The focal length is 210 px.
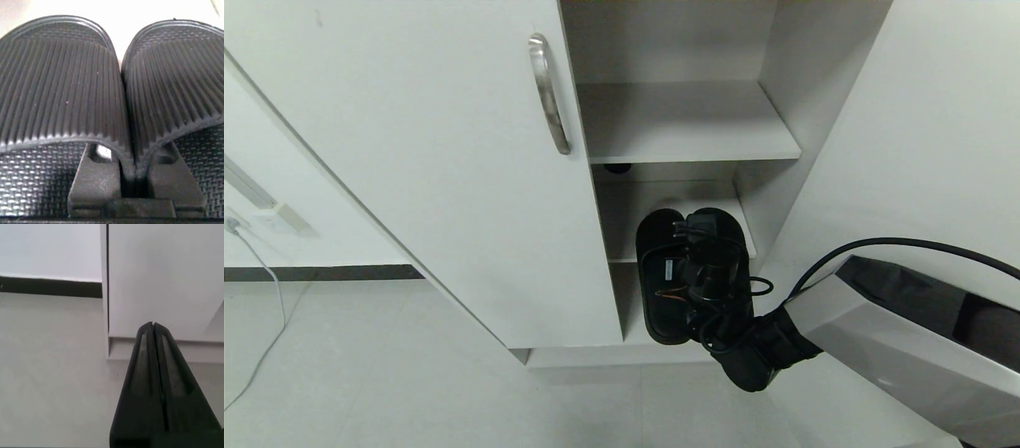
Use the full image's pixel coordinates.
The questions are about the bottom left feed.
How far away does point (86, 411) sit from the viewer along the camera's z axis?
50.8 centimetres

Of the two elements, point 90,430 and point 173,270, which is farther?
point 90,430

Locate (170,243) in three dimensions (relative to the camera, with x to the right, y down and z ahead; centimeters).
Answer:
(8.4, -13.2, 29.9)

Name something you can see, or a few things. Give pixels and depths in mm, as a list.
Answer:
- floor (5, 362): 576 mm

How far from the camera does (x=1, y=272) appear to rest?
648 millimetres

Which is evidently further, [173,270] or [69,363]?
[69,363]

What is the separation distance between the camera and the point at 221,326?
0.503m

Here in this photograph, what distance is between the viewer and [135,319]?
431mm

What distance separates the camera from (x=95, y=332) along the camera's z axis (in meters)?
0.632

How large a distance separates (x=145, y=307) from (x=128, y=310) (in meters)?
0.035

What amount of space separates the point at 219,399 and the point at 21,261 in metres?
0.650

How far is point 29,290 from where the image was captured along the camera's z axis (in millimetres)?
686

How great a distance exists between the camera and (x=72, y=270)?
0.632 metres

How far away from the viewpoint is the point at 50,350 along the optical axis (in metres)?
0.598

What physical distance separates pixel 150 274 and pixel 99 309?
350 mm

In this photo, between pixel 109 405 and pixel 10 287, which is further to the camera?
pixel 10 287

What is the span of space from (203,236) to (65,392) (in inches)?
17.39

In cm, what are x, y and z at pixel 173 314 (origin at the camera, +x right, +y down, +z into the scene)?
(12.4, -4.3, 41.7)
